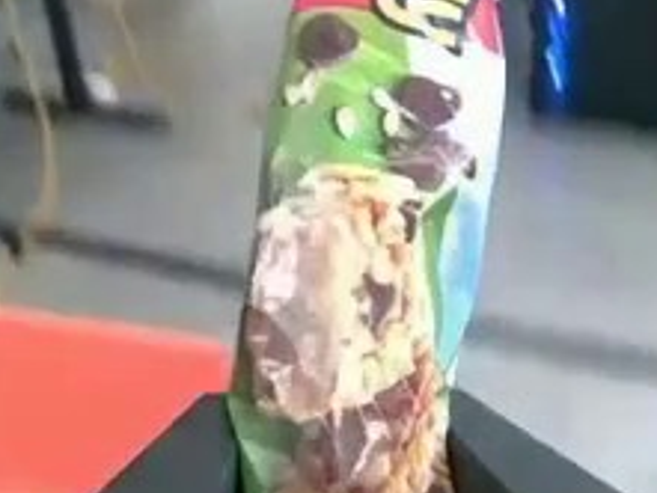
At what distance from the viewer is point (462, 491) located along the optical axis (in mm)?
87

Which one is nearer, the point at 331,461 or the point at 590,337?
the point at 331,461

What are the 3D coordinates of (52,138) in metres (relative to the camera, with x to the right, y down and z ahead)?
(-0.913, -0.357, 3.114)

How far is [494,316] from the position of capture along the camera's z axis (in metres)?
2.053

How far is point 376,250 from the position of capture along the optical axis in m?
0.097

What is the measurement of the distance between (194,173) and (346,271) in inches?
109.10

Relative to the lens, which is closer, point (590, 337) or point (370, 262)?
point (370, 262)

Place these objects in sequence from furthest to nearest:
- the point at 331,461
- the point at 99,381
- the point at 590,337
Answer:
1. the point at 590,337
2. the point at 99,381
3. the point at 331,461

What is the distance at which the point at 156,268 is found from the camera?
2.371m

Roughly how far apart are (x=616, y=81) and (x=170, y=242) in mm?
1332

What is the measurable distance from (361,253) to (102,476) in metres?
0.449

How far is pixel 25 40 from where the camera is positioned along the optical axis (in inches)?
149.03

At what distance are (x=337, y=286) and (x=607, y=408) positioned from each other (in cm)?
177.4

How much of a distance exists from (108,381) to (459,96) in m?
0.414

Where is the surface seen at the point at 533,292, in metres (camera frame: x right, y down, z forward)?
(0.431, 0.100, 2.118)

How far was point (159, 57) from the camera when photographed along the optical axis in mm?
3641

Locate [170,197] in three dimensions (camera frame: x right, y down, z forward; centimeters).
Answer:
(-45.0, -13.8, 271.0)

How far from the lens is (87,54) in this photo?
3753 millimetres

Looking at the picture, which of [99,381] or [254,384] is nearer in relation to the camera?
[254,384]

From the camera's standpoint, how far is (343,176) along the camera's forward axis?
0.329ft

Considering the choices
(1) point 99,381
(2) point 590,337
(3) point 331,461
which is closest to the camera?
(3) point 331,461

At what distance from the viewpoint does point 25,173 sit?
114.20 inches
